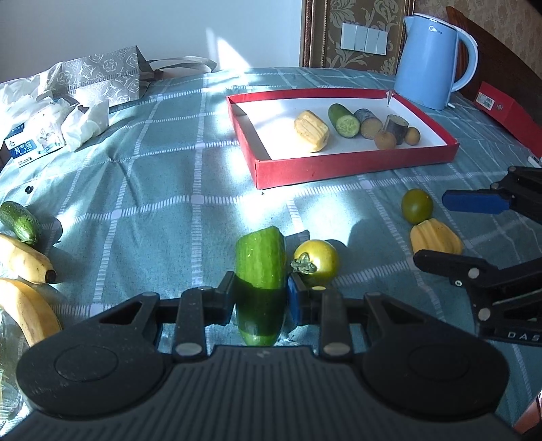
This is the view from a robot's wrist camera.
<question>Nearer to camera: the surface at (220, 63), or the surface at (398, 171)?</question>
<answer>surface at (398, 171)</answer>
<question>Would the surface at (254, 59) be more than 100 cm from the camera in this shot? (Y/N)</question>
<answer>N</answer>
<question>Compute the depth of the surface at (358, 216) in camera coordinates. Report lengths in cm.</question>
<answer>23.1</answer>
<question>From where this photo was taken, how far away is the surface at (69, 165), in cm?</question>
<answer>29.3</answer>
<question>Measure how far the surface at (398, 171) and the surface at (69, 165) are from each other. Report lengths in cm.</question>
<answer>46.1</answer>
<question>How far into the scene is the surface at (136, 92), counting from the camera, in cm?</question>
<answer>40.9</answer>
